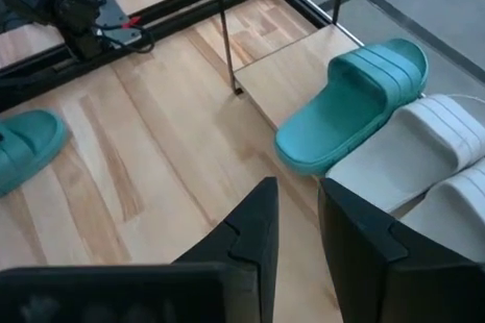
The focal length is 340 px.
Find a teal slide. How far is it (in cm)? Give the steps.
Pixel: (353, 104)
Opposite edges: (327, 74), (374, 132)
Size in pixels = sqrt((374 - 327)^2 + (132 - 74)^2) = 75 px
Real size ≈ 10.3 cm
Depth = focal length * real size / size in pixels = 340 * 10.3 / 75 = 46.7 cm
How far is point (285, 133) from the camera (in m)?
0.422
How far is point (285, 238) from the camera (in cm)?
43.0
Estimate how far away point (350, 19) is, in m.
2.017
